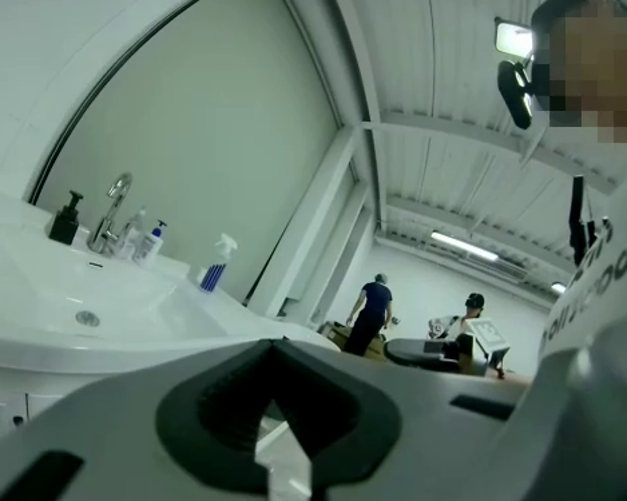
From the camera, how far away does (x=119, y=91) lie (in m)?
0.389

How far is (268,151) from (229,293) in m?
1.043

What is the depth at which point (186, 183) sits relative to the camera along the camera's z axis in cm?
79.9

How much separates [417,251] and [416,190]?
1393 mm

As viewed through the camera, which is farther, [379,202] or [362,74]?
[379,202]

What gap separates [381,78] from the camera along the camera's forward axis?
58.81 inches

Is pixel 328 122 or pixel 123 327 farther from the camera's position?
pixel 328 122

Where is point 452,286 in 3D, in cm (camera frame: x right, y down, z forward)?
(268.2, 69.4, 363.7)

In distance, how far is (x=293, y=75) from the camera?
109.5cm

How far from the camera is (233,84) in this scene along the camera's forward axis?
2.565 ft

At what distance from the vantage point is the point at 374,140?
207.1 cm

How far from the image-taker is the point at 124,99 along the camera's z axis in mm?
420

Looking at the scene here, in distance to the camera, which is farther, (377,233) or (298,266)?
(377,233)

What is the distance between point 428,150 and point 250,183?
2.068m

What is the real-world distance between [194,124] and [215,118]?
125mm

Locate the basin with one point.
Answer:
(48, 289)

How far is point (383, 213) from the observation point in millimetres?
3478

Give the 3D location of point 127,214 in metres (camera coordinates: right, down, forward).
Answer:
(-0.753, -0.146, 0.603)
